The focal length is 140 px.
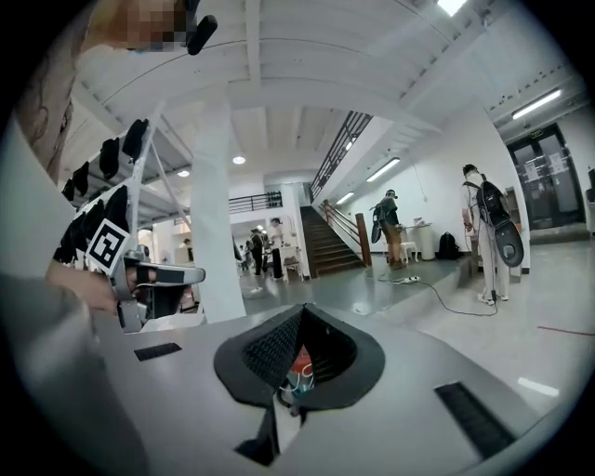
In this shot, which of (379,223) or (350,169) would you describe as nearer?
(379,223)

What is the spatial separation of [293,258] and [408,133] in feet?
12.363

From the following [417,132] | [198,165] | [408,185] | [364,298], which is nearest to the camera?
[198,165]

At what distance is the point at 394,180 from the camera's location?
3344mm

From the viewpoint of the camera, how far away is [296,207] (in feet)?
9.789

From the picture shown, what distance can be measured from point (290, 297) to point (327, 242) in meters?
2.482

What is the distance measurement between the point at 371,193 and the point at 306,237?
301.7 centimetres

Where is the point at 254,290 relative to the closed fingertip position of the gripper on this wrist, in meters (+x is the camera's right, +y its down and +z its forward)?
(-0.950, 0.974, 2.459)

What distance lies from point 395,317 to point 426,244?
6.998 ft

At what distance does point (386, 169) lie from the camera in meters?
2.995

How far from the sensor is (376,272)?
2.426 m

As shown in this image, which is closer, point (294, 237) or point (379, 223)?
point (379, 223)

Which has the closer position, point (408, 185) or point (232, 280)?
point (232, 280)

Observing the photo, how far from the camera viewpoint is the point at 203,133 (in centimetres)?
87.0

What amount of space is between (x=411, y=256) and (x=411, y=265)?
0.807m

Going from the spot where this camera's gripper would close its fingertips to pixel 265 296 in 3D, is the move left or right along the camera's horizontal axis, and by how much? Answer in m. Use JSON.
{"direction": "left", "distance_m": 0.623}

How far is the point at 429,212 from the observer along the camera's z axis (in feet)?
8.094

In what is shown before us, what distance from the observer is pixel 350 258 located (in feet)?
11.358

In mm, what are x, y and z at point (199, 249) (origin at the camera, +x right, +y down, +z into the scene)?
(-691, 77, 808)

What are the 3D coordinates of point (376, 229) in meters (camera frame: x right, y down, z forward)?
(1.507, -0.182, 2.676)

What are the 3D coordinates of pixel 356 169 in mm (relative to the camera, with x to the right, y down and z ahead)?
(1352, -1739, 3234)

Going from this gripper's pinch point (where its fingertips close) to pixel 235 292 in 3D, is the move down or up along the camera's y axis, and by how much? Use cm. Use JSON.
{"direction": "down", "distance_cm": 35.8}

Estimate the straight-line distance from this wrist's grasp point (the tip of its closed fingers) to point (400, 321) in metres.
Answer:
1.671

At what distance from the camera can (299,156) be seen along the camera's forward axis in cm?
736.2

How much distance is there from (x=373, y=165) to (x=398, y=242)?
2184 millimetres

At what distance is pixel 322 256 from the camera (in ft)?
11.766

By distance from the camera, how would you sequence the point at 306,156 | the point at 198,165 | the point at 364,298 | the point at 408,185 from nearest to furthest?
1. the point at 198,165
2. the point at 364,298
3. the point at 408,185
4. the point at 306,156
